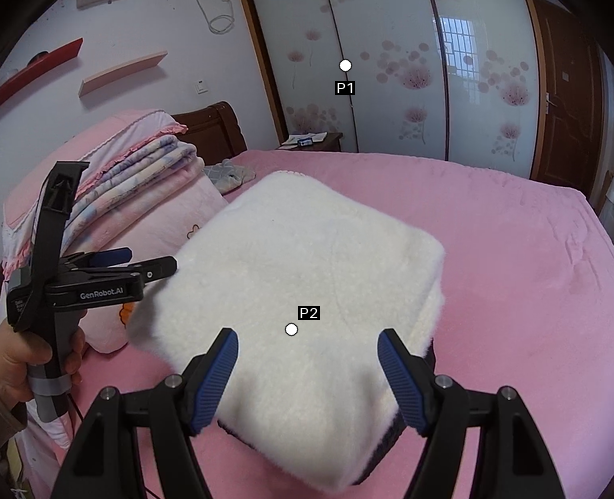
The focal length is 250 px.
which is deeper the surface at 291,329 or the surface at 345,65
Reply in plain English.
Between the surface at 345,65 and the surface at 291,329, the one that lies farther from the camera is the surface at 345,65.
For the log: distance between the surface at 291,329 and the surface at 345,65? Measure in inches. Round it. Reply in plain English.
Taking depth into account, the surface at 291,329 and the surface at 345,65 are 73 inches apart.
